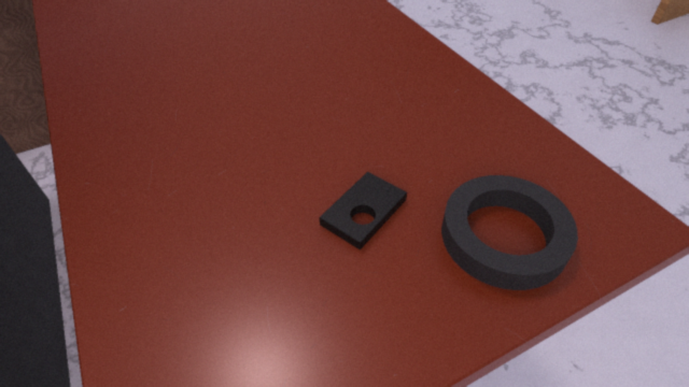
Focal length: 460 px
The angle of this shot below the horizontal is 47°.
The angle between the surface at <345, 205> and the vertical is 89°.
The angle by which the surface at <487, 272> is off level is 89°.
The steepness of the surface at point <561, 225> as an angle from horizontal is 0°.
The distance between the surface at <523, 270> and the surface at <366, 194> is 16 cm.
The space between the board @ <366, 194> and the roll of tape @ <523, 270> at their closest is 4 cm.
